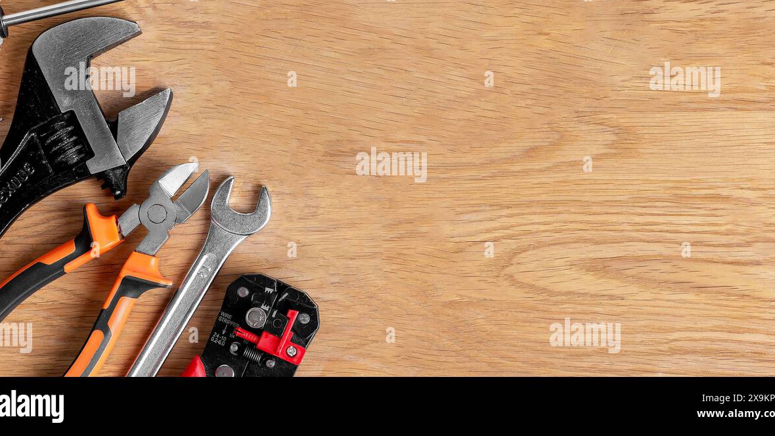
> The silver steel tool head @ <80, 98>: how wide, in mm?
approximately 62 millimeters
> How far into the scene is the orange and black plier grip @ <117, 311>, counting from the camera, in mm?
approximately 399 millimeters
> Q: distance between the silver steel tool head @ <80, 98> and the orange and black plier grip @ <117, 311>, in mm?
approximately 118 millimeters
